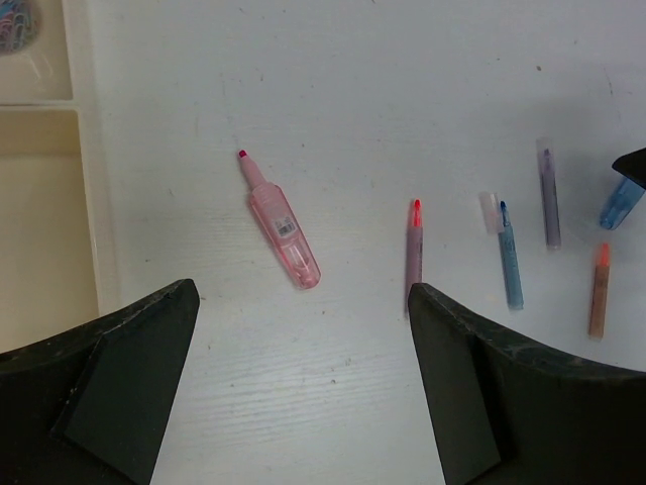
**Is the fingertip distance to the blue pen at 508,247 shorter than 20 centimetres?**
No

**side-to-side offset of the orange marker at 602,272 from fingertips
[centimetres] Digits only. Use signs: + is left.**
-31.2

**quick check: the grey-purple pen at 543,143 left or right of the tool tip**
right

